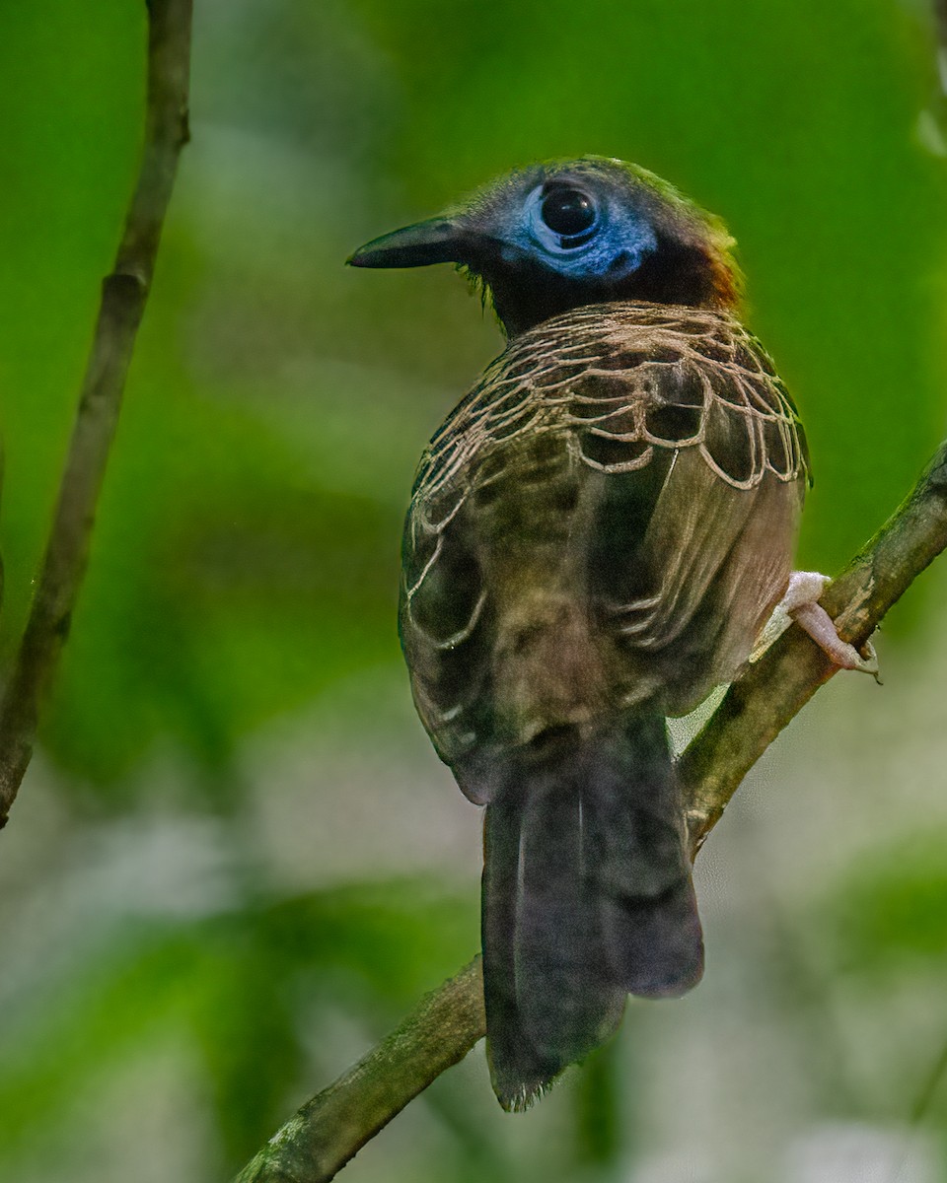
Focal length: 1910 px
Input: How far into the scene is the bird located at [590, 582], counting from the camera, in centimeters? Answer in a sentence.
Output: The camera is separated from the bird located at [590, 582] by 31.1 cm.
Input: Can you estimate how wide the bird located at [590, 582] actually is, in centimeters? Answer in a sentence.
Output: The physical width of the bird located at [590, 582] comes out to 6.9 cm.
